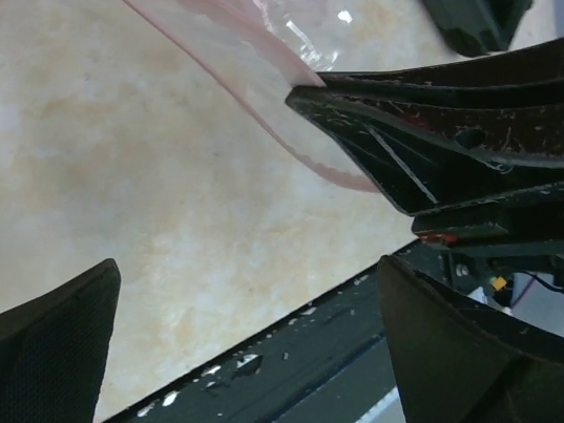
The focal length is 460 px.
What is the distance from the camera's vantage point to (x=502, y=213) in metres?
0.172

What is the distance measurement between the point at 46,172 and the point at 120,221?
4.8cm

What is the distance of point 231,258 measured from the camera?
311mm

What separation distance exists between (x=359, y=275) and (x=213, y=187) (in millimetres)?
167

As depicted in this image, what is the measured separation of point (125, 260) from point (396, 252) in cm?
26.2

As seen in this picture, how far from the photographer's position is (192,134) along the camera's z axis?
286 mm

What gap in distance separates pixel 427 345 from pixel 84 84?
0.717ft

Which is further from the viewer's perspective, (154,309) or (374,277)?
(374,277)

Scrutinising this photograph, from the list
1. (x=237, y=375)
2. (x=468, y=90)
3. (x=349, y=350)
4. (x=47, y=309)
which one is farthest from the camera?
(x=349, y=350)

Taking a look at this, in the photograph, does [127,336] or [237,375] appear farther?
[237,375]

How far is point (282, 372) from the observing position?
1.122 ft

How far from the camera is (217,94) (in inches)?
11.67

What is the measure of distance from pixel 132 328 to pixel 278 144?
6.36 inches

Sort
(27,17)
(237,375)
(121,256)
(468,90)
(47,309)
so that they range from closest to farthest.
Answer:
(47,309)
(468,90)
(27,17)
(121,256)
(237,375)

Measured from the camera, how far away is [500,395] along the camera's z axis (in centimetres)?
7.8

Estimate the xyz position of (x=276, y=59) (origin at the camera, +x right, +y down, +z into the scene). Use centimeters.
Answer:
(-0.3, -6.4, 19.1)

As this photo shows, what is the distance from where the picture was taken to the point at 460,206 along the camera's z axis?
0.611 ft

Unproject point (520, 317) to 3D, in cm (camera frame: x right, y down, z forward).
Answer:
(30.4, 13.6, 60.0)

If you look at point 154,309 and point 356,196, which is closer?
point 154,309

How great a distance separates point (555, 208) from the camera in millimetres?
168

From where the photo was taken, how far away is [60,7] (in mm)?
230

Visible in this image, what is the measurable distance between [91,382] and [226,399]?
211mm

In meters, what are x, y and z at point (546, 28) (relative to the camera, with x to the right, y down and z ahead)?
(0.355, -0.246, 0.628)
